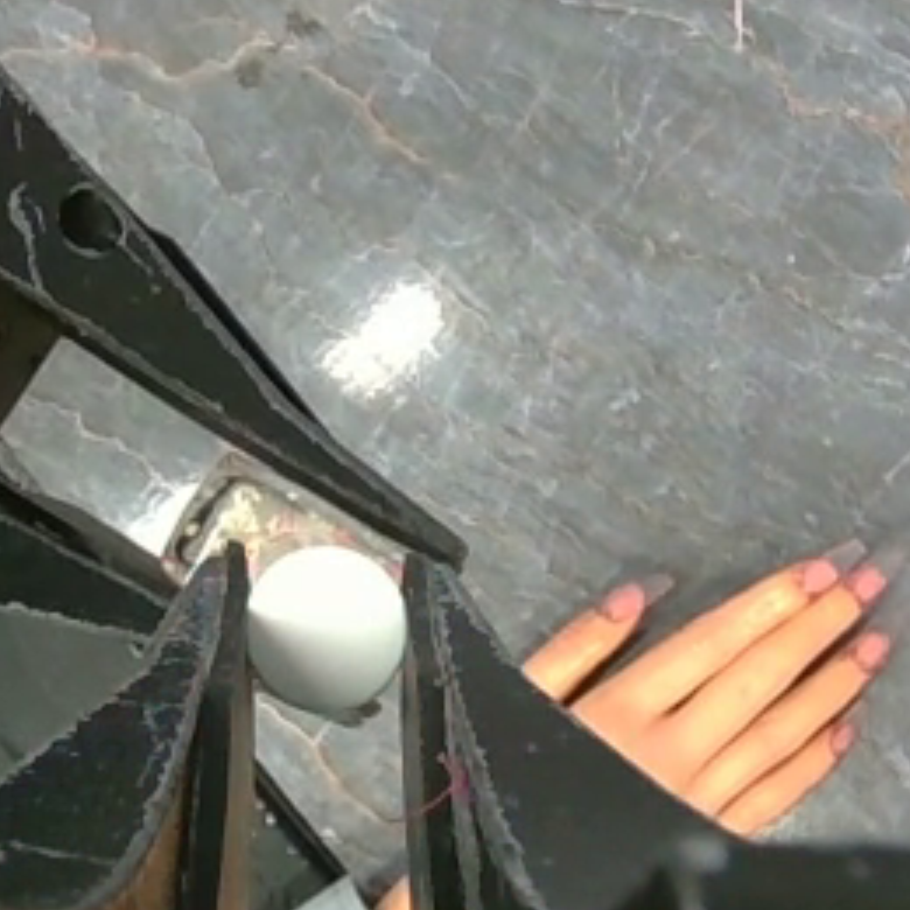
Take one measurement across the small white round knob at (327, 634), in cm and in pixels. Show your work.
True size ≈ 1.6 cm
Opposite edges: (327, 547), (327, 715)
Size in pixels = 715 − 547 = 168 px
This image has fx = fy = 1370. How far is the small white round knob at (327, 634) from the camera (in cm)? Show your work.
Depth = focal length × true size / size in pixels = 1370 × 1.6 / 168 = 13.0 cm
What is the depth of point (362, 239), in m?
0.49
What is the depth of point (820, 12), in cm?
47.1
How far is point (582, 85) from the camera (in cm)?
48.4
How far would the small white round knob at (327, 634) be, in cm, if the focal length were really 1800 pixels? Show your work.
Depth = focal length × true size / size in pixels = 1800 × 1.6 / 168 = 17.1 cm
